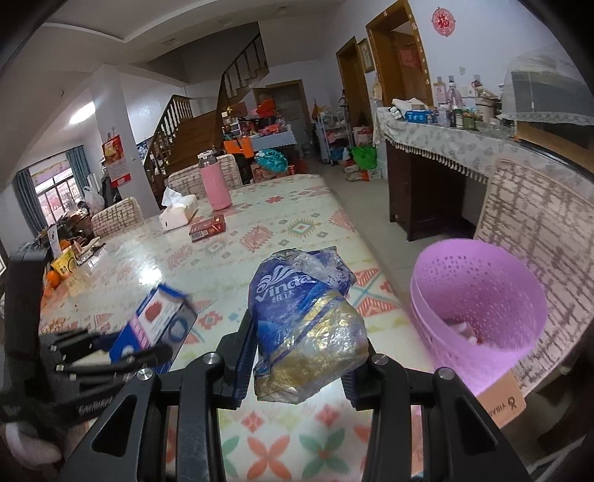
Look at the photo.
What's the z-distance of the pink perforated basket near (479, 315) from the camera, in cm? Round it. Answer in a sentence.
The pink perforated basket near (479, 315) lies at roughly 30 centimetres from the camera.
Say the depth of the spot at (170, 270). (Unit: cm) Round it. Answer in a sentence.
The estimated depth of the spot at (170, 270) from the camera is 43 centimetres.
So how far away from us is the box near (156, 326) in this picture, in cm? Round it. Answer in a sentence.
The box near (156, 326) lies at roughly 17 centimetres from the camera.
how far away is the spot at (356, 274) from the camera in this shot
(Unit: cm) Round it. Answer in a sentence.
The estimated depth of the spot at (356, 274) from the camera is 31 centimetres.
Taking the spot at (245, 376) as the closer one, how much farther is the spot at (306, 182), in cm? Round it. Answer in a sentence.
With the spot at (245, 376) set to zero depth, the spot at (306, 182) sits at 63 centimetres.
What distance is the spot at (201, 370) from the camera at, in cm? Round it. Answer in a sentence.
From where the picture was taken, the spot at (201, 370) is about 7 centimetres away.
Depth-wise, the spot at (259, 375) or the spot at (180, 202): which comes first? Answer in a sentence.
Checking the spot at (259, 375) against the spot at (180, 202), the one with less depth is the spot at (259, 375).
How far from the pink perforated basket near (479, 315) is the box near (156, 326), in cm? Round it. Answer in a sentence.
The segment joining the box near (156, 326) and the pink perforated basket near (479, 315) has a length of 47 centimetres.
